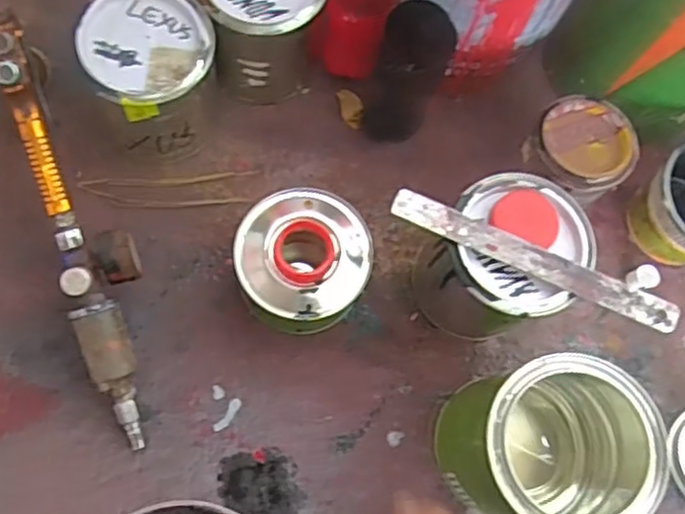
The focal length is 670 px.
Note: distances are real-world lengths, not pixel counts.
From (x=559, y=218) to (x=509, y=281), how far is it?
5.8 centimetres

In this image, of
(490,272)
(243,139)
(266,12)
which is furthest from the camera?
(243,139)

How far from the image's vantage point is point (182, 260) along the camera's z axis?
550 millimetres

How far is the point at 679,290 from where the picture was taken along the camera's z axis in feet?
1.939

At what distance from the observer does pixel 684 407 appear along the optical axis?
0.566m

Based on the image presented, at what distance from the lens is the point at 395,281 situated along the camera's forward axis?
56.6cm

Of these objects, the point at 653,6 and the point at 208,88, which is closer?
the point at 653,6

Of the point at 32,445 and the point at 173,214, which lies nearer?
the point at 32,445

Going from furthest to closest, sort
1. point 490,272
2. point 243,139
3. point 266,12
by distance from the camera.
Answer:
point 243,139 → point 266,12 → point 490,272

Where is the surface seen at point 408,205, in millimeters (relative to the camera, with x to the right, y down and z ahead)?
(45, -35, 458)

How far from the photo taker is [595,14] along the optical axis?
0.564 metres

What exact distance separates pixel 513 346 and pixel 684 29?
0.266 meters

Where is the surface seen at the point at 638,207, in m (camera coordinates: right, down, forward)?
(0.245, -0.041, 0.573)

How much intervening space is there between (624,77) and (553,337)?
219mm

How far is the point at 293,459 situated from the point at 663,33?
42.2 centimetres

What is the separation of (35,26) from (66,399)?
0.338 m

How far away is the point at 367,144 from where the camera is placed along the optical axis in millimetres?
600

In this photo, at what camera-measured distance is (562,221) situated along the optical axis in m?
0.474

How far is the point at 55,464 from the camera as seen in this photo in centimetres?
49.2

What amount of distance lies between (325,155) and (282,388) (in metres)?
0.206

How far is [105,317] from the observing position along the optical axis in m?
0.482

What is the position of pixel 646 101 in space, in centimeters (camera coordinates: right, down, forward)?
(25.1, -12.9, 57.2)
